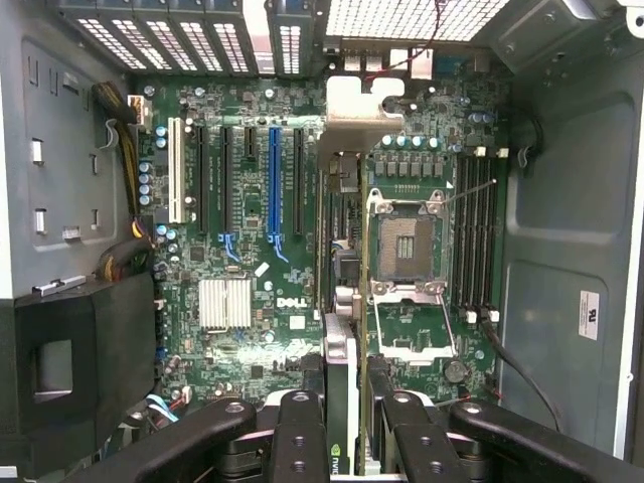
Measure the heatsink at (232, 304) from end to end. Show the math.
Actual size ≈ 4.4 cm
Edge pixels: (199, 304), (251, 304)
Size in pixels = 251 - 199 = 52 px
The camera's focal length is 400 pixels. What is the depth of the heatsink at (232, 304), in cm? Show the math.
Depth = focal length * actual size / size in pixels = 400 * 4.4 / 52 = 33.8 cm
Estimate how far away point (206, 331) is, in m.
0.347
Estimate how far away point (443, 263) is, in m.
0.355
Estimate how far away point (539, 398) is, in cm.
30.2
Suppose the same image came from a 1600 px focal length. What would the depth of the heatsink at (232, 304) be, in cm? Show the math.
Depth = focal length * actual size / size in pixels = 1600 * 4.4 / 52 = 135.4 cm
